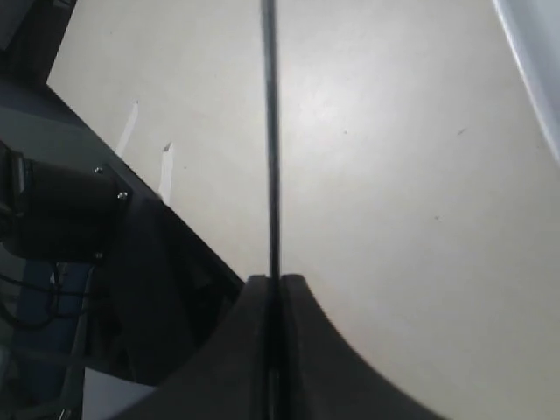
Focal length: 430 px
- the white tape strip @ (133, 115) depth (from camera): 51 centimeters
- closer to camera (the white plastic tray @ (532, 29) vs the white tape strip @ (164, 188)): the white plastic tray
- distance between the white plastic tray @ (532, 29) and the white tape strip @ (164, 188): 33 centimeters
